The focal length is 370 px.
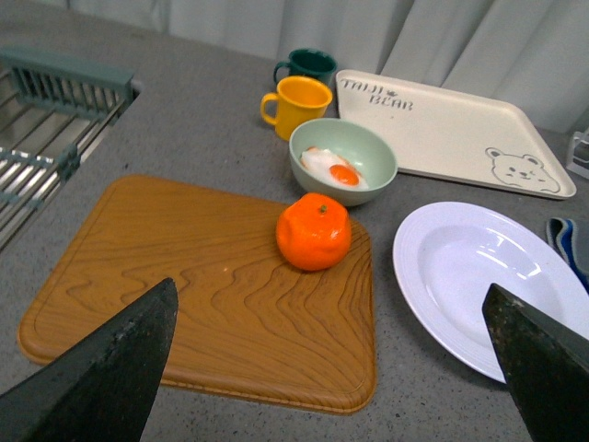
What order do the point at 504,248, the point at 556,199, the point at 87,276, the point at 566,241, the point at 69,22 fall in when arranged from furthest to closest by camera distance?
the point at 69,22
the point at 556,199
the point at 566,241
the point at 504,248
the point at 87,276

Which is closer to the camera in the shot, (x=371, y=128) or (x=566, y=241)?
(x=566, y=241)

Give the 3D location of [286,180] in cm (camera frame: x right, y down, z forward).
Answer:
(-0.9, -5.8, 47.0)

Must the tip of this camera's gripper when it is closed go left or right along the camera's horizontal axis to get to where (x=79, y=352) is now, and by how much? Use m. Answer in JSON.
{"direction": "left", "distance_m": 0.052}

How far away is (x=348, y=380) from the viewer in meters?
0.306

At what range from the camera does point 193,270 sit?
1.137 ft

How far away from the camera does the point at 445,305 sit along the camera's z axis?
382 mm

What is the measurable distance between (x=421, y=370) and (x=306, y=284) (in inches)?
5.16

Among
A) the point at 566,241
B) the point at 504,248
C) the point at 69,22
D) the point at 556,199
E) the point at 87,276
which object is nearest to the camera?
the point at 87,276

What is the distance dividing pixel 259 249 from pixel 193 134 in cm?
21.8

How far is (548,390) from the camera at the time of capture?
0.254 ft

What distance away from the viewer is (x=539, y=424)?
0.081 metres

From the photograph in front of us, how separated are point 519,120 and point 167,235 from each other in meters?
0.675

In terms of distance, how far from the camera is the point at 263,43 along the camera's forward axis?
67.2 cm

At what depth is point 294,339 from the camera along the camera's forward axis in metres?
0.320

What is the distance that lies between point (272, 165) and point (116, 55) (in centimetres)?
36.2

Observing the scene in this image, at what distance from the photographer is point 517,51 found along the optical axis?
62.9 centimetres

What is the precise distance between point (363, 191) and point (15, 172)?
0.446 meters

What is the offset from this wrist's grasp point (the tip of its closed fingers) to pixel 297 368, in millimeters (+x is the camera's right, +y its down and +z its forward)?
(-7, 99, 202)

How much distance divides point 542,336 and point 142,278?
1.043 feet

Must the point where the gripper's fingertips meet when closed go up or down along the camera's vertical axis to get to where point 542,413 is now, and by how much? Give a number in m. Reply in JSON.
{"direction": "down", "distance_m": 0.022}

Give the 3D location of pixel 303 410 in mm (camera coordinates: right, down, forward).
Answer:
(7, 145, 290)

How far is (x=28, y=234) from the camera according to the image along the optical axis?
35.4cm

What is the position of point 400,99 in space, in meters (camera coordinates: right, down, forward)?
(0.193, -0.229, 0.661)

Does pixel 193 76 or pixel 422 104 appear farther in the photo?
pixel 422 104

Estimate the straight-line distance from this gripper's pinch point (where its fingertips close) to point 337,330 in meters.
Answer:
0.245

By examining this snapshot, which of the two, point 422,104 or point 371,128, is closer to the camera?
point 371,128
